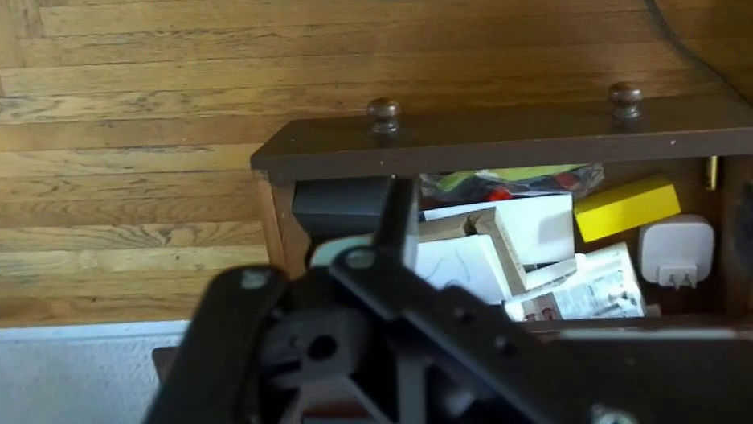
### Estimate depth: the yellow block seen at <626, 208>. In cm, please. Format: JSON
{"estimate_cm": 47.7}

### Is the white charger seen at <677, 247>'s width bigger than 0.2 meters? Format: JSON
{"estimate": false}

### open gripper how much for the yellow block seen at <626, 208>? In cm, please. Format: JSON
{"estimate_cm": 3.7}

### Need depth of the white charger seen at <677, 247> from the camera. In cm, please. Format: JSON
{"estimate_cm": 49.3}

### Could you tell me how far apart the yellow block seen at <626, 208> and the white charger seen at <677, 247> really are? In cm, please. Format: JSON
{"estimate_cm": 6.0}

